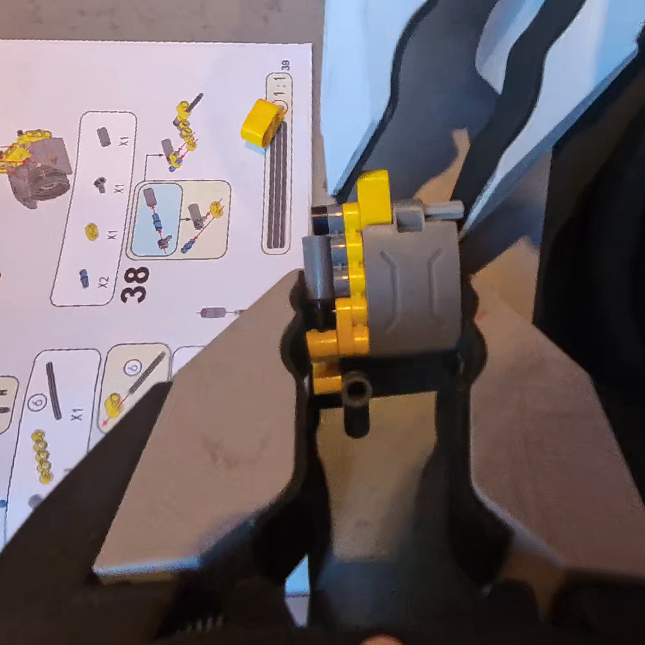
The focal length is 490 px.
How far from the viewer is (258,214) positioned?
0.548 feet

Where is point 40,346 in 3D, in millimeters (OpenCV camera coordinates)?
(-80, 7, 156)

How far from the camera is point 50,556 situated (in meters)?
0.069

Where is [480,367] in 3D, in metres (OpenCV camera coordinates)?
(0.033, 0.009, 0.096)

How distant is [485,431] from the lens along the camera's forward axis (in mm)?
79

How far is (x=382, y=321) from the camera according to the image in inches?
4.87

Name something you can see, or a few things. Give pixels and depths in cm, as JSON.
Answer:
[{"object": "small grey-and-yellow brick assembly", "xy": [389, 285], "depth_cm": 12.3}, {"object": "open instruction booklet", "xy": [10, 223], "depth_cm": 17.3}]

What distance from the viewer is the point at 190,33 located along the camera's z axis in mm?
187

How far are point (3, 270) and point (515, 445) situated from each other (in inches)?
6.33

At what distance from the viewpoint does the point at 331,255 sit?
0.126 metres

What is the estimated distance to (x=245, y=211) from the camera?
168 millimetres

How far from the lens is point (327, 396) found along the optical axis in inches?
5.50
